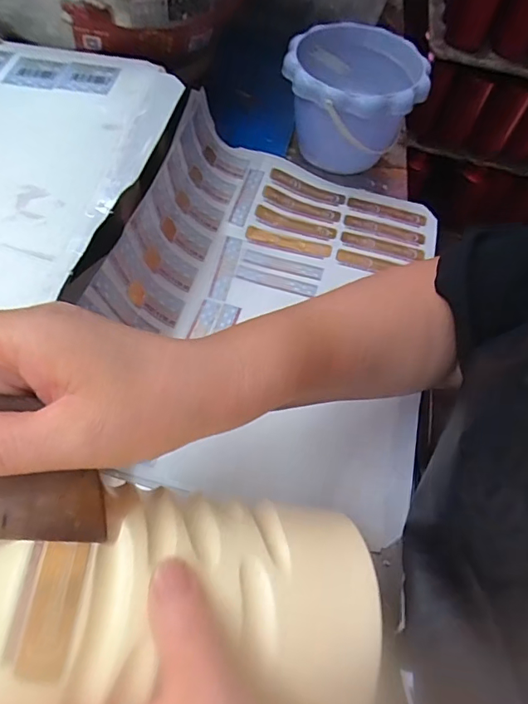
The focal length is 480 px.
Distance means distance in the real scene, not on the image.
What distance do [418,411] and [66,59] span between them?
1.446ft

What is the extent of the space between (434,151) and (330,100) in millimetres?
866

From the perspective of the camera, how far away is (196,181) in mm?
510

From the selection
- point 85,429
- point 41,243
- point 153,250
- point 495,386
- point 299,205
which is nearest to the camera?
point 85,429

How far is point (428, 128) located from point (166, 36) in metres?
0.910

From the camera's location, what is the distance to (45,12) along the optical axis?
0.407 metres

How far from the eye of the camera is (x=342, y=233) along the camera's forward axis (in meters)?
0.534

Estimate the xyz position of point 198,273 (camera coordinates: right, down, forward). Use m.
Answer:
(-0.066, -0.078, 0.479)

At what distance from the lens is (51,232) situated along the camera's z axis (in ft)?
1.091

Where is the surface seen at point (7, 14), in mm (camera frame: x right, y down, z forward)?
(-224, -296, 423)

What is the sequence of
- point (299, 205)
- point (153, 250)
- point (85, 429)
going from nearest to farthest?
point (85, 429)
point (153, 250)
point (299, 205)

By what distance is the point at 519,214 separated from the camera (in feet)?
4.321

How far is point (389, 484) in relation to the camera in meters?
0.403

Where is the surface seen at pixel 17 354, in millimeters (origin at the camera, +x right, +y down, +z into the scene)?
(-93, 1, 182)

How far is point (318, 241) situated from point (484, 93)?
2.799ft

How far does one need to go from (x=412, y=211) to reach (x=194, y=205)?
254 millimetres

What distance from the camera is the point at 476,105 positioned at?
111.8 cm

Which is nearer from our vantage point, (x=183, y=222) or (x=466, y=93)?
(x=183, y=222)

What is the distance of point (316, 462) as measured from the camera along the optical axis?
412 mm

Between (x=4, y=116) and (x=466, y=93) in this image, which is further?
(x=466, y=93)

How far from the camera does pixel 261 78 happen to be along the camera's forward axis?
68.9 cm

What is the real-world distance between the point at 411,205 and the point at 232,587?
1.597 feet

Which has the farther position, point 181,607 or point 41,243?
point 41,243
